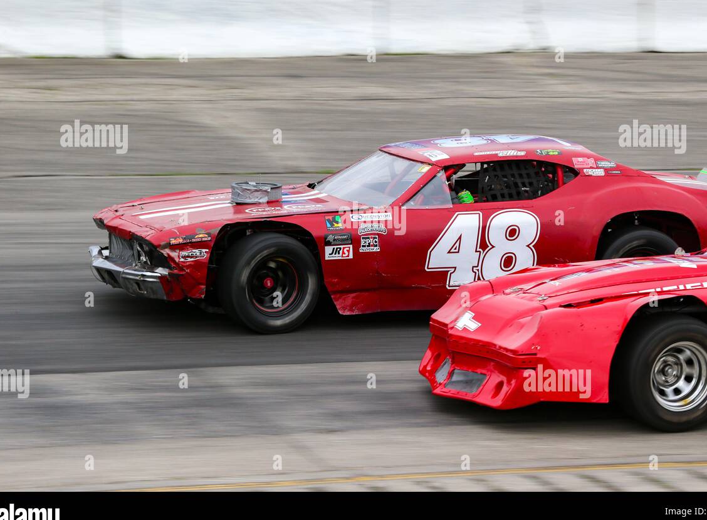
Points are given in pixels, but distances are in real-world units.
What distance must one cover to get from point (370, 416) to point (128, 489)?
9.21ft

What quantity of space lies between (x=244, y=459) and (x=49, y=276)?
8.16 metres

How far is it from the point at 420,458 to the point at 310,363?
355 centimetres

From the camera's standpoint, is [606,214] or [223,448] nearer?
[223,448]

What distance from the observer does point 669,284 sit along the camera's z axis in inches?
514

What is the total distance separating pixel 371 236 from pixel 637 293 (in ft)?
14.0

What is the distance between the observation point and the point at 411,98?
109 feet

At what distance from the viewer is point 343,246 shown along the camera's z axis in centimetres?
1681

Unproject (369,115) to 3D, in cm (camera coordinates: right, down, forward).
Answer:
(22, -201, 3182)

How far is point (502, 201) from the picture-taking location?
17567 millimetres

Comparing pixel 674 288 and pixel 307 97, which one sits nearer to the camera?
pixel 674 288

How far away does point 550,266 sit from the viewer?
48.3 feet

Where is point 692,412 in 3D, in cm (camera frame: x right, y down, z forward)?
(189, 85, 1273)

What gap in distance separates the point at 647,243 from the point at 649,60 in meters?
19.2

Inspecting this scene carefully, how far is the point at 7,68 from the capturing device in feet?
110

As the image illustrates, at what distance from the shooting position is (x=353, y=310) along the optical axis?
16972 millimetres

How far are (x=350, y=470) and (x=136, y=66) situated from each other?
23.0 metres

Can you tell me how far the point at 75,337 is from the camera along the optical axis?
16.4m

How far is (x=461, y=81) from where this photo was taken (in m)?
34.6

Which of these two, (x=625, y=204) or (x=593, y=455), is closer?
(x=593, y=455)

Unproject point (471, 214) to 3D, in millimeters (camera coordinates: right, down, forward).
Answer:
(892, -347, 17288)
